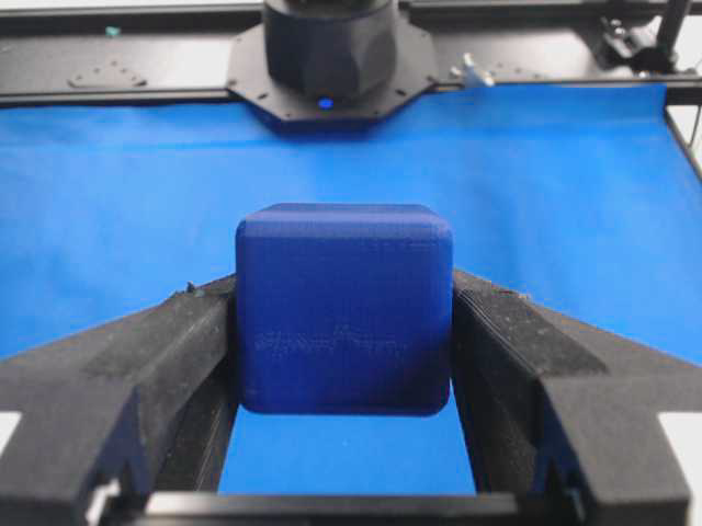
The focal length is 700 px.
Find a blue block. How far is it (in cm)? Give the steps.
Location: (342, 310)
Edge pixels: (236, 310), (451, 310)
Apparent size = 451 − 236 = 215 px
Actual size ≈ 4.2 cm
Depth = focal length × actual size / apparent size = 700 × 4.2 / 215 = 13.7 cm
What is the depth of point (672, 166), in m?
0.59
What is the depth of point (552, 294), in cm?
50.3
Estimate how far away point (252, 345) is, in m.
0.14
